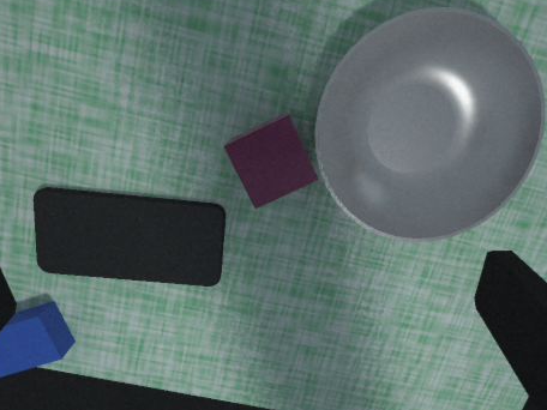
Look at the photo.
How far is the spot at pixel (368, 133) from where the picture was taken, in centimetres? The spot at pixel (368, 133) sits about 30.7 centimetres away.
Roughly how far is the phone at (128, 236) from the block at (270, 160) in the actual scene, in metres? That's roughly 0.147 metres.
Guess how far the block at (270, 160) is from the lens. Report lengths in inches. It's roughly 10.4 inches from the lens.
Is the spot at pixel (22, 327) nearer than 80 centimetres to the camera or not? Yes.
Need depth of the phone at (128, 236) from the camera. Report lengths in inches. I'd say 12.8 inches.
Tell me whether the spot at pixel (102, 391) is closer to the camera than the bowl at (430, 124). No.
